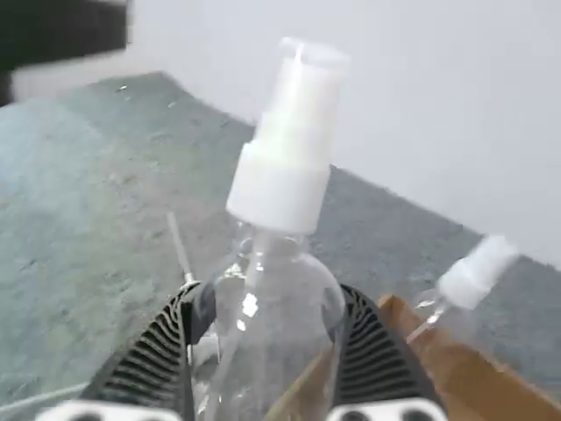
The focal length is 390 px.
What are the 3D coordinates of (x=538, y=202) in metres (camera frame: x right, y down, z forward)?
(0.240, -0.009, 0.381)

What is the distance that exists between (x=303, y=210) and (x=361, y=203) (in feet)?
1.109

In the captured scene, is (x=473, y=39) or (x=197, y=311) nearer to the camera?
(x=197, y=311)

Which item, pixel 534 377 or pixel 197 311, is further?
pixel 534 377

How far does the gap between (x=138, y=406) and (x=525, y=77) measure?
0.388 m

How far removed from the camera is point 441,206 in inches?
17.41

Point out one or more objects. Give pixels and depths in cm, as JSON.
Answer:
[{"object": "bottle", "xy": [287, 184], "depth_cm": 9.7}]

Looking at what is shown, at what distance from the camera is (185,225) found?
0.373 meters

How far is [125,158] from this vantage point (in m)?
0.440

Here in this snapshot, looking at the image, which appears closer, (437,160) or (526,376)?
(526,376)

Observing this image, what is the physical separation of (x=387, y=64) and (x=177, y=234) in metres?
0.272

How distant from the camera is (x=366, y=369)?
0.088 meters

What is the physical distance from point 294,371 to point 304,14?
42.5 centimetres

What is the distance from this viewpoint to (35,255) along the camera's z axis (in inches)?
12.98

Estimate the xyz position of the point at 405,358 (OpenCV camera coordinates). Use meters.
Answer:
(0.026, 0.033, 0.088)

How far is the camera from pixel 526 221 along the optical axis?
0.396 metres

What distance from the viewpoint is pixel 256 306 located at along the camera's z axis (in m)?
0.106

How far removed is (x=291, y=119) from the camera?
9.5cm
